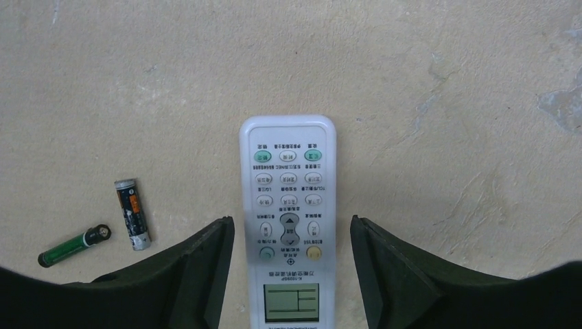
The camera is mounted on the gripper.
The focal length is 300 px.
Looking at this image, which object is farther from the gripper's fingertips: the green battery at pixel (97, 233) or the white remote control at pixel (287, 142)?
The green battery.
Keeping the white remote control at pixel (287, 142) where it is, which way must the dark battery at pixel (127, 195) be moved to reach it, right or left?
Right.
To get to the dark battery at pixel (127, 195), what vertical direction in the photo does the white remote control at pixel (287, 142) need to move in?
Down.
